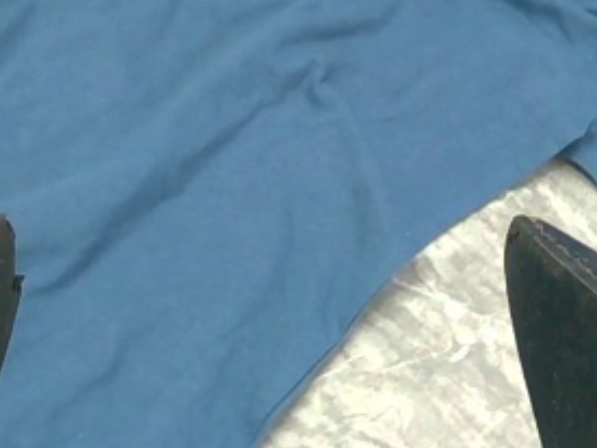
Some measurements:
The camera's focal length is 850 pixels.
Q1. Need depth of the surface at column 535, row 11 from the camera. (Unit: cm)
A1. 44.8 cm.

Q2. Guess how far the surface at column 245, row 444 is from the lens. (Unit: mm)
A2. 344 mm.

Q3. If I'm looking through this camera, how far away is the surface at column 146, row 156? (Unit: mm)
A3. 367 mm.

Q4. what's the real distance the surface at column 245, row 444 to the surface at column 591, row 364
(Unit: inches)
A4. 9.8 in.

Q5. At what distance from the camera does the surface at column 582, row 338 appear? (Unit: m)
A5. 0.114 m.

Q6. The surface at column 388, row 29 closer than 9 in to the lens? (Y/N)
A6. N.

